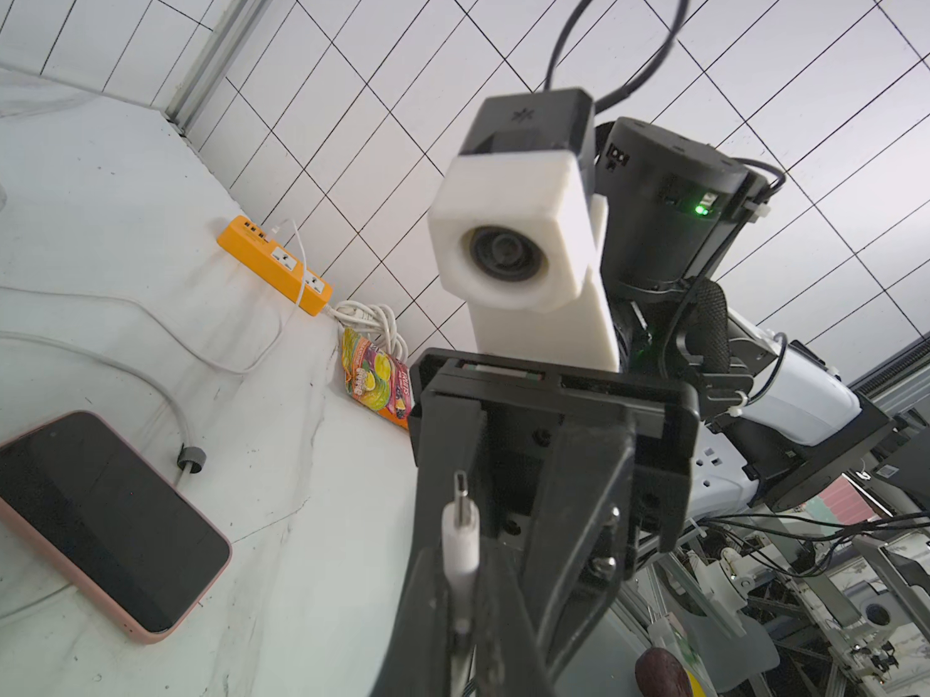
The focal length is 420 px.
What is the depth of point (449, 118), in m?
0.640
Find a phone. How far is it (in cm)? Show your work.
Pixel: (68, 484)
Edges: (16, 438), (196, 601)
Span in pixels = sqrt((196 - 16)**2 + (601 - 438)**2) = 243 px
Physical span ~ 15.0 cm
Depth = focal length * physical span / span in pixels = 420 * 15.0 / 243 = 25.9 cm
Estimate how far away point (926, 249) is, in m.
0.547
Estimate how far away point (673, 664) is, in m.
0.640
